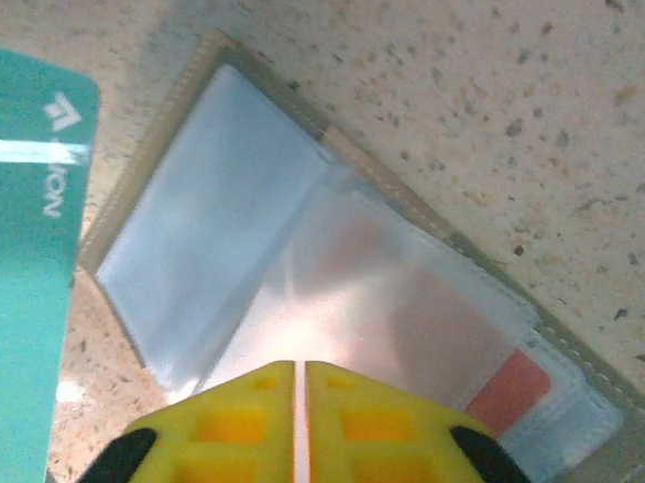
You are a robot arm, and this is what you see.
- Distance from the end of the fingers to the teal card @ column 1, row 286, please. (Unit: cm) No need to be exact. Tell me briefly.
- 6 cm away.
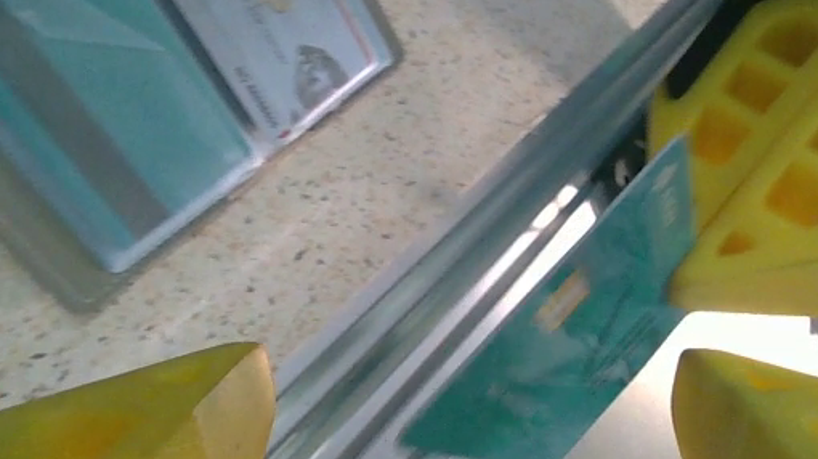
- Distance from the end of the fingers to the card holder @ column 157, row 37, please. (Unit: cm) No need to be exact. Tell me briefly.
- 16 cm away.
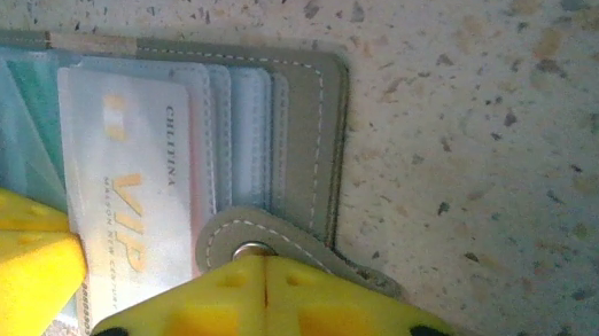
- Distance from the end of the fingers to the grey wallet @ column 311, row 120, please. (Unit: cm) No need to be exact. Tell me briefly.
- 3 cm away.
